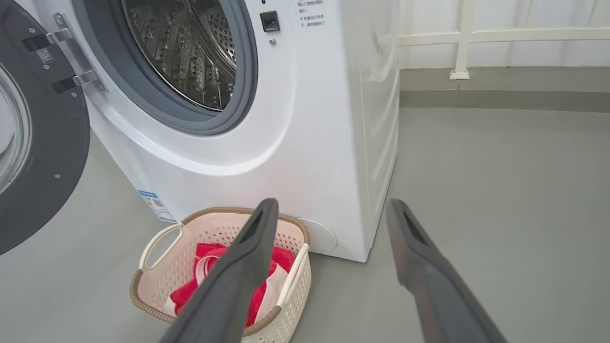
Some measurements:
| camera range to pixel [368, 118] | 0.395 metres. |
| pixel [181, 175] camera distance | 0.554 metres. |
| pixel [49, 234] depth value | 0.829 metres. |
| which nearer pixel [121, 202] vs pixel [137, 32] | Pixel [137, 32]. |
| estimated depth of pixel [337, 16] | 0.263 metres. |
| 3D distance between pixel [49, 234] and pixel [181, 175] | 0.608 metres. |
